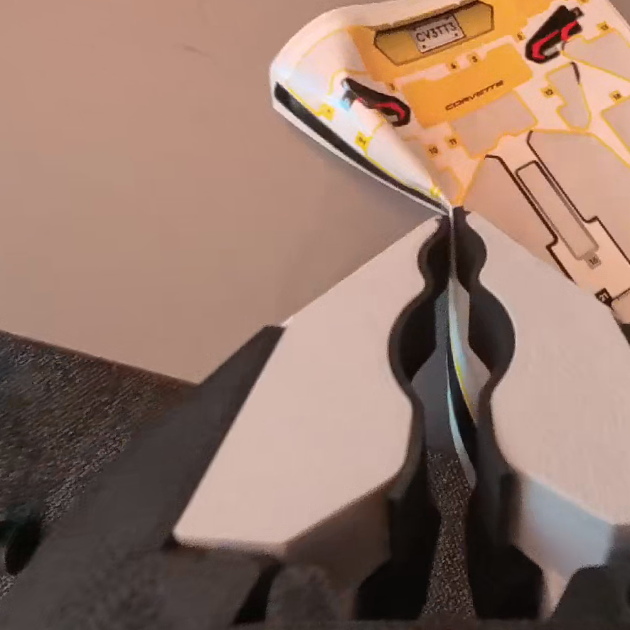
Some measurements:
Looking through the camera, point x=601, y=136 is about 0.15 metres away.
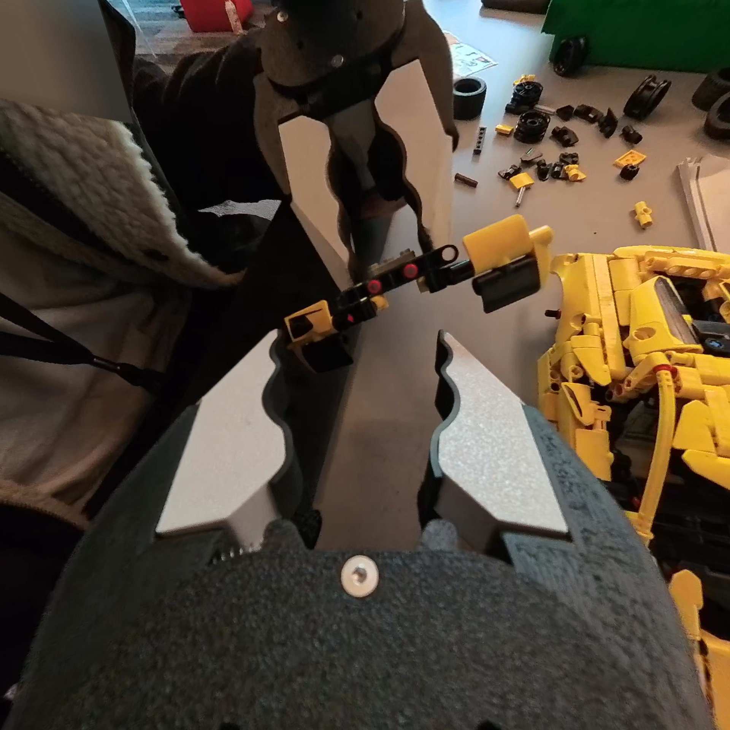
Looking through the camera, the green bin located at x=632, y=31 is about 0.34 metres away.
